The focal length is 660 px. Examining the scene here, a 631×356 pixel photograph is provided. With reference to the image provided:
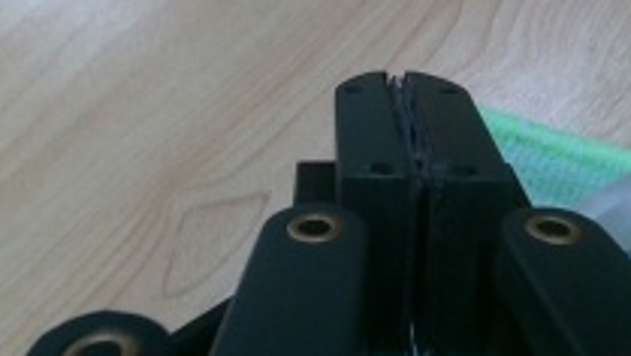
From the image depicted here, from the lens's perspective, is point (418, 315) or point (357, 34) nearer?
point (418, 315)

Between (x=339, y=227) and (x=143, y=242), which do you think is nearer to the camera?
(x=339, y=227)

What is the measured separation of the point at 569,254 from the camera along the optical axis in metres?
0.074

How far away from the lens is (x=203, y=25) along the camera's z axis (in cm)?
17.5

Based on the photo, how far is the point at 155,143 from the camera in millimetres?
163

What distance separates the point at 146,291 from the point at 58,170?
4.0 cm

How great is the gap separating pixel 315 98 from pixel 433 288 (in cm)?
8.3

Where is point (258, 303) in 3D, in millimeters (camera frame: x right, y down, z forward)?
(-6, 13, 67)

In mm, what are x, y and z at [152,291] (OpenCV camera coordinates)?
(-35, 25, 147)

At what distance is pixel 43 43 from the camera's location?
0.591ft

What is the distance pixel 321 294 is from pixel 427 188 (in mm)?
25

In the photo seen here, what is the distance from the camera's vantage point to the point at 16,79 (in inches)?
6.95

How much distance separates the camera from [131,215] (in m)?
0.155

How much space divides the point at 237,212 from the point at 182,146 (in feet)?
0.075

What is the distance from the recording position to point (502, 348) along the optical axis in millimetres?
82

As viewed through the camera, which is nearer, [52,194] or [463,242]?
[463,242]

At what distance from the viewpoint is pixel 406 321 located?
0.089 metres

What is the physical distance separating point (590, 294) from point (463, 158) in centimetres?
2.8

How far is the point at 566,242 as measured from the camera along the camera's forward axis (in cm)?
7.6

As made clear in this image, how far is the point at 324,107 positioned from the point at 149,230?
0.165ft

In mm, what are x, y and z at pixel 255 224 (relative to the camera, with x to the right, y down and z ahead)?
(-13, 10, 150)
